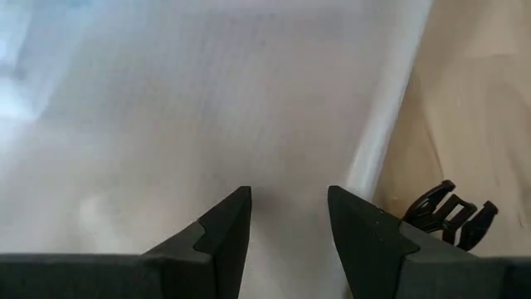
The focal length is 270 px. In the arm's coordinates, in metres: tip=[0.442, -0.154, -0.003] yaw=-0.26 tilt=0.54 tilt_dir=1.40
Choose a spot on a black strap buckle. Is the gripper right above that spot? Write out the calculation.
Black strap buckle: pixel (453, 218)
Where the gripper would land: (292, 198)
Offset right in the image ≈ 0.063 m
Offset up in the image ≈ -0.008 m
Image right, in the arm's axes = (cos(yaw), sin(yaw)) = (cos(-0.26), sin(-0.26)) = (0.966, -0.257)
Image up, in the arm's axes = (-sin(yaw), cos(yaw)) = (0.257, 0.966)
Move = offset right × image right + offset up × image up = 0.063 × (0.966, -0.257) + (-0.008) × (0.257, 0.966) = (0.059, -0.024) m
Target = tip + move = (0.442, -0.154) + (0.059, -0.024) = (0.501, -0.178) m
Distance to move = √(0.059² + (-0.024)²) = 0.064 m
Lined up (within 0.02 m)? 0.064 ≥ 0.02, so no
